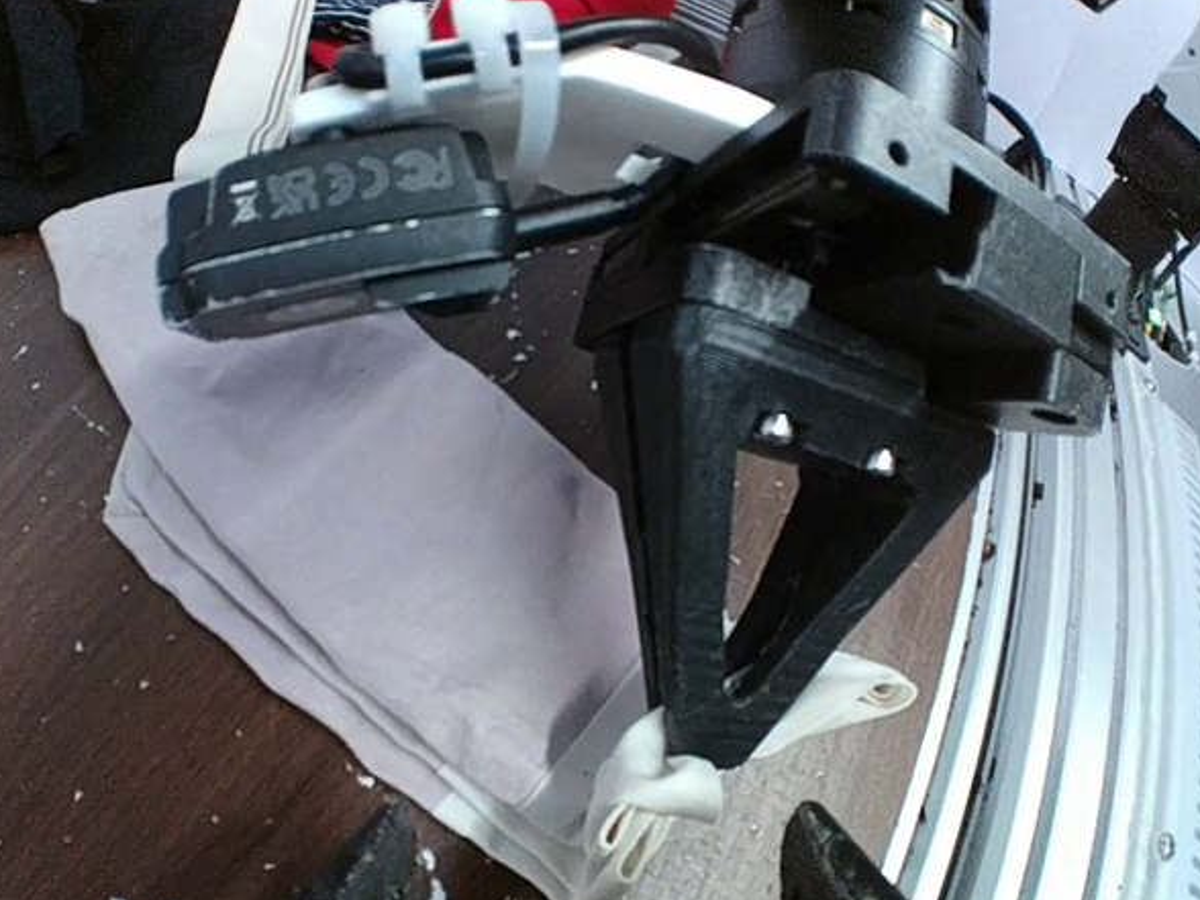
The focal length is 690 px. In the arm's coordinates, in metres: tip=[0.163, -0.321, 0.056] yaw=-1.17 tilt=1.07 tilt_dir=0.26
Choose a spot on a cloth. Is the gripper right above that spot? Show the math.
Cloth: pixel (335, 492)
Spot straight below the gripper: (547, 857)
Gap right in the picture ≈ -0.058 m
Gap up in the picture ≈ 0.081 m
Picture right, in the arm's axes = (cos(yaw), sin(yaw)) = (cos(-1.17), sin(-1.17)) = (0.390, -0.921)
Picture up, in the arm's axes = (-sin(yaw), cos(yaw)) = (0.921, 0.390)
Move = gap right × picture right + gap up × picture up = -0.058 × (0.390, -0.921) + 0.081 × (0.921, 0.390) = (0.052, 0.085) m
Goal = tip + move = (0.163, -0.321) + (0.052, 0.085) = (0.215, -0.236) m
Length of the move = √(0.052² + 0.085²) = 0.100 m
Lined up (within 0.02 m)? 0.100 ≥ 0.02, so no
